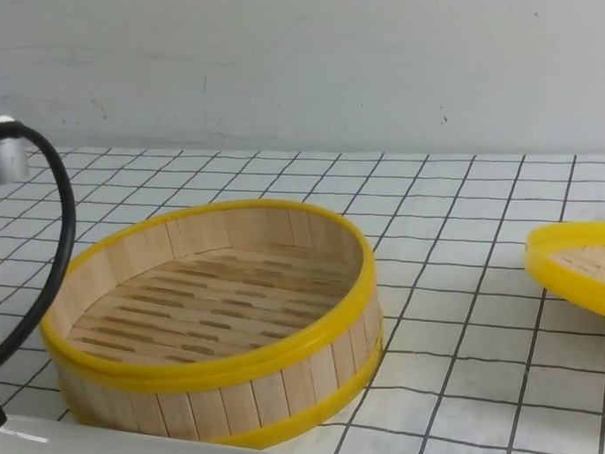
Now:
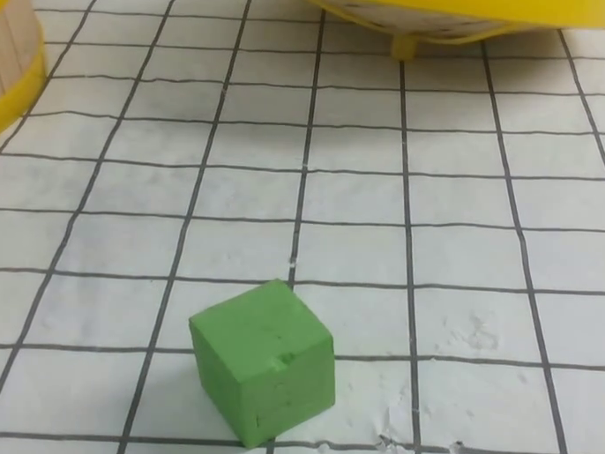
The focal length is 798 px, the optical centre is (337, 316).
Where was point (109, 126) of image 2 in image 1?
[432, 403]
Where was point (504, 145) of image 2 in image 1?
out of view
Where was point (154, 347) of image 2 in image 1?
out of view
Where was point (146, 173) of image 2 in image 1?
[463, 451]
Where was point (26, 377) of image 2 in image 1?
out of view
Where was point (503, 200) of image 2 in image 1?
out of view
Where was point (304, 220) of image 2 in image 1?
out of view
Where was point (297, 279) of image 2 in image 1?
out of view
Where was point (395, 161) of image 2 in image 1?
out of view
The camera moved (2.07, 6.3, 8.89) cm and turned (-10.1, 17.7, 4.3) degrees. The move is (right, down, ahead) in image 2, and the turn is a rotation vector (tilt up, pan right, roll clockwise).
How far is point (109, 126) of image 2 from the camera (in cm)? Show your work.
Match in image 1: (432, 403)
Lens distortion: small
Without the rotation = (432, 403) rotated by (10.1, -17.7, -4.3) degrees = (184, 263)
Parallax in y = 263 - 126 = 137 px
Pixels from centre = 263 - 316 = -53 px
Depth = (focal length * move down - pixels from centre * move ahead) / parallax = (798 * 6.3 - (-53) * 8.89) / 137 = (5027.4 - (-471.17)) / 137 = 5498.57 / 137 = 40.1 cm
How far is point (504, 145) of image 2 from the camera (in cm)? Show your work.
Match in image 1: out of view, so can't triangulate
Estimated depth: about 40.0 cm
